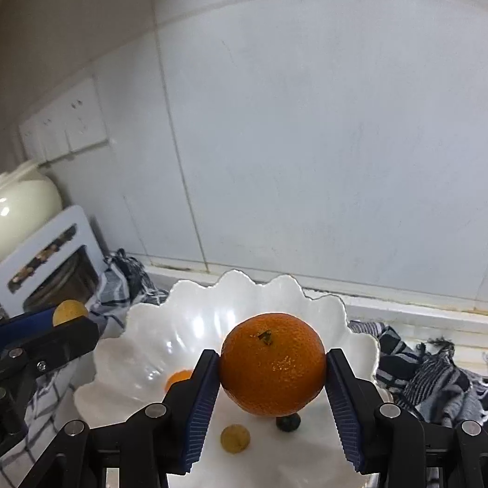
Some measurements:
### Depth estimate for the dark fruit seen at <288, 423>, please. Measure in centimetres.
23.6 cm

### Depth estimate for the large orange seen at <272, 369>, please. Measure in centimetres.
10.1 cm

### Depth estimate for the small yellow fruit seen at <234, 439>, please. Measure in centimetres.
21.9 cm

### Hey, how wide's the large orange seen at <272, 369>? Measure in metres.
0.044 m

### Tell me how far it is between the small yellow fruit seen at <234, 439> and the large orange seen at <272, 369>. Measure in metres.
0.161 m

